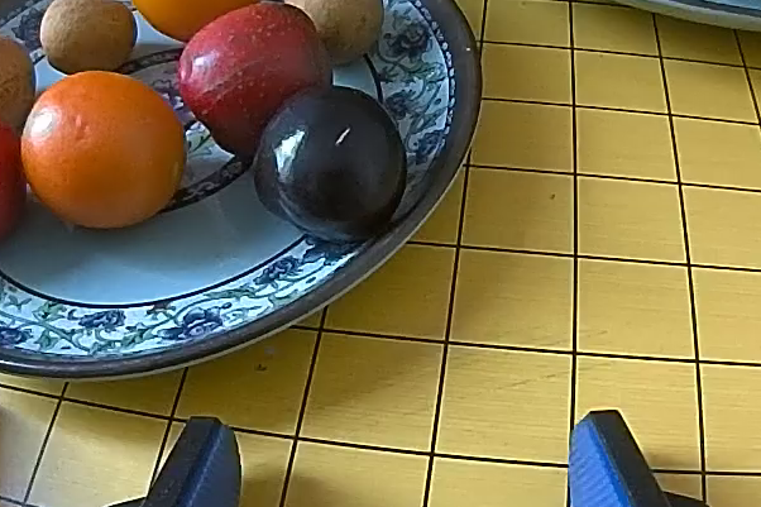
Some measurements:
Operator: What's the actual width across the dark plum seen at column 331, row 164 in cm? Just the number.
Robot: 2.8
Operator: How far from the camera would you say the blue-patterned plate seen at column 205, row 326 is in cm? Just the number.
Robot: 13.3
